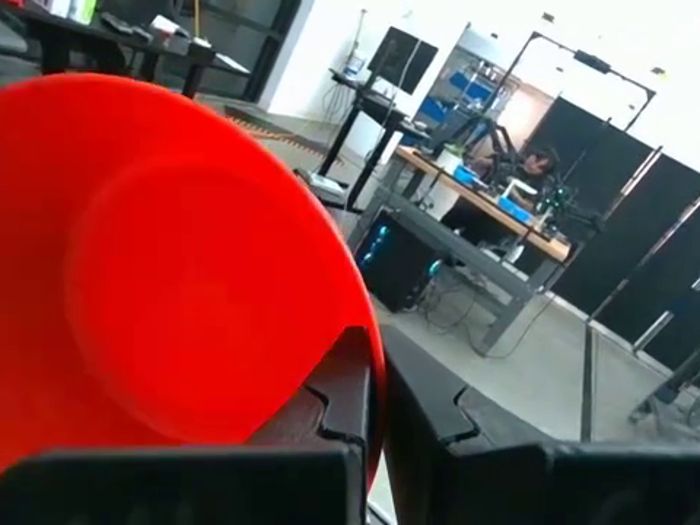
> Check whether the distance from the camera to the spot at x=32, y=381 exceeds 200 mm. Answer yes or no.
No
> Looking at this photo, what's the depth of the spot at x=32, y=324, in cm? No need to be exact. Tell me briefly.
The distance from the camera to the spot at x=32, y=324 is 13 cm.
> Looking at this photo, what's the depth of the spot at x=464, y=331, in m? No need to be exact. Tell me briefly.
From the lens, the spot at x=464, y=331 is about 3.23 m away.
